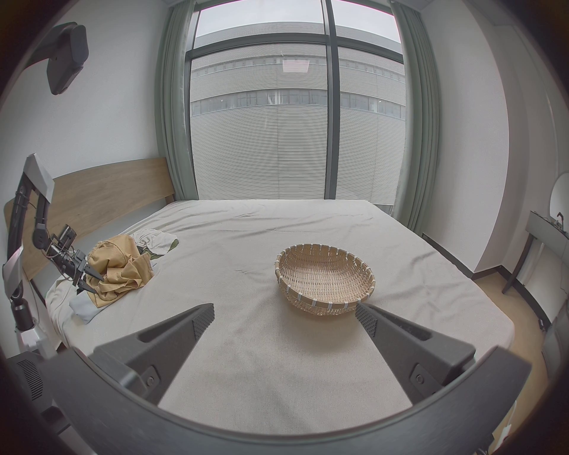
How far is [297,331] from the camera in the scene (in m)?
0.307

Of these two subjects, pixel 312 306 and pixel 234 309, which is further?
pixel 234 309

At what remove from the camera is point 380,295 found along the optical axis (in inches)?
14.91

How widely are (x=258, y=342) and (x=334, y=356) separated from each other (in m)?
0.164

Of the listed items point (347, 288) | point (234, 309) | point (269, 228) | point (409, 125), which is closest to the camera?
point (234, 309)

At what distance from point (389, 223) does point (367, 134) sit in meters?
0.855

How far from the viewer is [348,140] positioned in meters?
1.188

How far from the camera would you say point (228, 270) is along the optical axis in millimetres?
505

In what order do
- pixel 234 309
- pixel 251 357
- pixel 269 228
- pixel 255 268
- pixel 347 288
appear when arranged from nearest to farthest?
pixel 251 357 < pixel 234 309 < pixel 347 288 < pixel 255 268 < pixel 269 228

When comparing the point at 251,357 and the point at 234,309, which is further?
the point at 234,309

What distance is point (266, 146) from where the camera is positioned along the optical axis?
1336mm

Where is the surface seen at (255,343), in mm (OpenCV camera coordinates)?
(-63, 249, 282)

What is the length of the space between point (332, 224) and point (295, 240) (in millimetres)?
292

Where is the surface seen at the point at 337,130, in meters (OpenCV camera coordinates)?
(0.462, -0.845, 1.145)

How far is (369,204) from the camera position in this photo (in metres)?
1.247

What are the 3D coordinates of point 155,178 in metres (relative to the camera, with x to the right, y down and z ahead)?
(-1.192, -0.464, 1.122)

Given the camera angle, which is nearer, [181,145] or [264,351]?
[264,351]

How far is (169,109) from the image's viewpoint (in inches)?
39.15

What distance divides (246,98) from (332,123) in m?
0.829

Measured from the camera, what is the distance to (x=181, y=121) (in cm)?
107.8

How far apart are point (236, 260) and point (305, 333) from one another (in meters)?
0.362

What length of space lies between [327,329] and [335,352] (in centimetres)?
5.8

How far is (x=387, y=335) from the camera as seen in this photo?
2.33 inches
